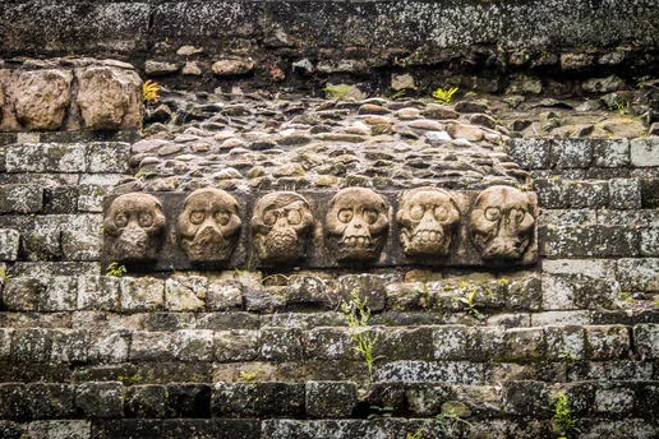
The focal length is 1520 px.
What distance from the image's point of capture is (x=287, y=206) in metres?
11.4

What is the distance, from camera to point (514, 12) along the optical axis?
47.3 feet

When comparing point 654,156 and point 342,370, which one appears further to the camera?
point 654,156

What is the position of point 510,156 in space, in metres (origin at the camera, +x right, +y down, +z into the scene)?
(1.48, -0.52, 12.43)

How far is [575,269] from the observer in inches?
450

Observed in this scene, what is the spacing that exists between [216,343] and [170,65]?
16.6 ft

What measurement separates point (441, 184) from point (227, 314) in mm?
2193

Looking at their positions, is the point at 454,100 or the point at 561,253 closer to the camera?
the point at 561,253

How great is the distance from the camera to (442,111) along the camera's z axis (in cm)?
1317

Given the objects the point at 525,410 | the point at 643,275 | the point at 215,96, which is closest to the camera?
the point at 525,410

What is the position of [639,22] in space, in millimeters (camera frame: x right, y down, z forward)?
(2931, -1867, 14386)

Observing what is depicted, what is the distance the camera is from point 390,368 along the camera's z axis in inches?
381

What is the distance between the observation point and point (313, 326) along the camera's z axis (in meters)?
10.3

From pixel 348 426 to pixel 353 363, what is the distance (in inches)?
31.1

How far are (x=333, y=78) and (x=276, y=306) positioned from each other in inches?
170

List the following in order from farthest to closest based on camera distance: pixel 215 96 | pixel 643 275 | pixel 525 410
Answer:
pixel 215 96, pixel 643 275, pixel 525 410

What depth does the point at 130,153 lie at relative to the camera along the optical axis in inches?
497

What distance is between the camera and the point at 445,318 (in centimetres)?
1040

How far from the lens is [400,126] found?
1283cm

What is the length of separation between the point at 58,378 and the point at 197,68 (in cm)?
520

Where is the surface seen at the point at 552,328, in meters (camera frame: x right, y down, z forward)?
(1.42, 0.70, 9.72)

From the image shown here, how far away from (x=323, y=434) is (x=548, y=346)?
164 cm

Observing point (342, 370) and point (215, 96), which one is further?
point (215, 96)
